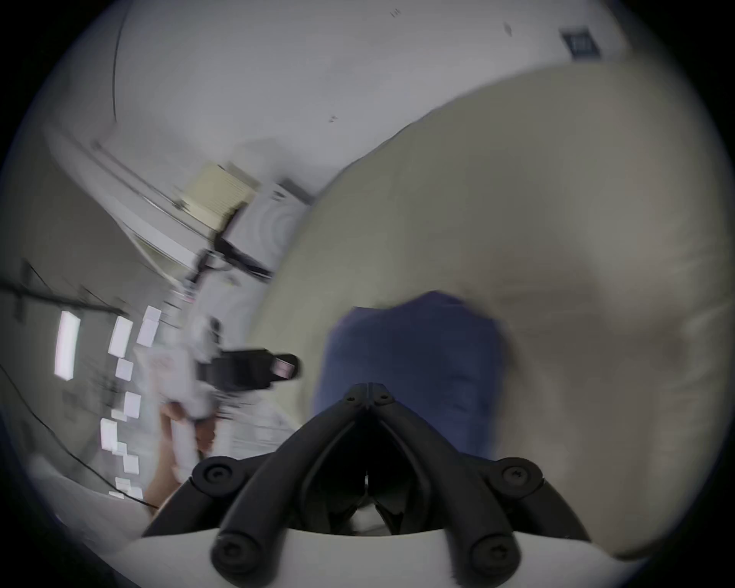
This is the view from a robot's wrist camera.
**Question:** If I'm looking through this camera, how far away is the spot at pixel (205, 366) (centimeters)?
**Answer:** 20.1 cm

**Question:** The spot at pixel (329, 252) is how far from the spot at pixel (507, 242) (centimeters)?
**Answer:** 47.7 cm

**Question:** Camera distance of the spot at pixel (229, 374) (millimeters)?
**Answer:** 206 mm

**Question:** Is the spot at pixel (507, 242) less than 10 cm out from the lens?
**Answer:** No

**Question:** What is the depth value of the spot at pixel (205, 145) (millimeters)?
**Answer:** 1163 mm

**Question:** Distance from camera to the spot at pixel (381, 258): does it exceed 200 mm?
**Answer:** Yes

